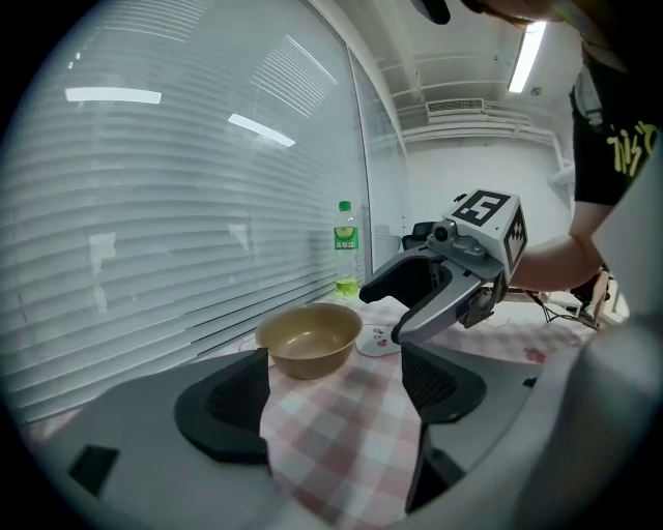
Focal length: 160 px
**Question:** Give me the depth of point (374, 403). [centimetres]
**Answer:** 10.8 cm

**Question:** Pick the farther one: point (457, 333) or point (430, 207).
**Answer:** Point (430, 207)

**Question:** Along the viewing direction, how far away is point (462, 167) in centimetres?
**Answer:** 191.3 cm

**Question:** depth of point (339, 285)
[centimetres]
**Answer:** 40.2 cm

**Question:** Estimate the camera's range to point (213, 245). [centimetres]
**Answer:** 20.4 cm

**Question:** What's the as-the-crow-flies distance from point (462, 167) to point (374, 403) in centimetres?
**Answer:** 333.7 cm

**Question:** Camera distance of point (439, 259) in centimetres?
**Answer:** 16.4 cm

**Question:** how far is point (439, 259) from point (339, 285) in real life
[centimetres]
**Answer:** 26.8 cm

